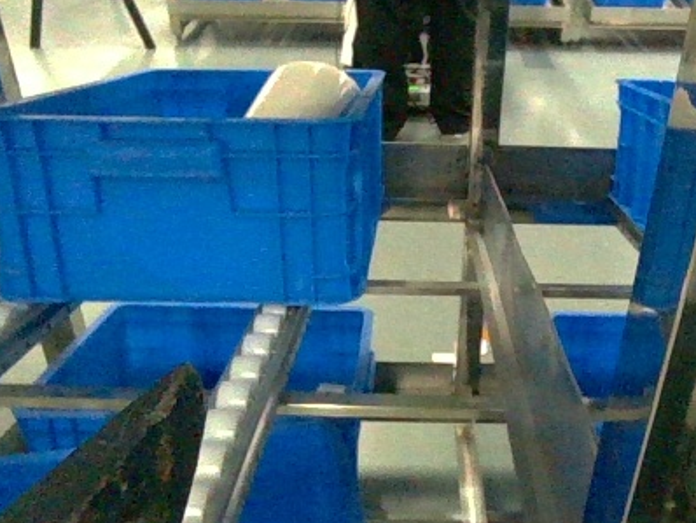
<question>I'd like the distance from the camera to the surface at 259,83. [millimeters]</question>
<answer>around 958 mm</answer>
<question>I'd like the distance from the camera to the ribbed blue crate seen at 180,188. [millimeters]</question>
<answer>around 591 mm</answer>
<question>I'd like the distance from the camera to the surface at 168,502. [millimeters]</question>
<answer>around 92 mm</answer>
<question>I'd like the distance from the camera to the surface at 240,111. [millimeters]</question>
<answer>around 963 mm</answer>
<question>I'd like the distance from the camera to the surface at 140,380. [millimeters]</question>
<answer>around 1247 mm</answer>
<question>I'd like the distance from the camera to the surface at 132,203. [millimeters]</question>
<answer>around 601 mm</answer>
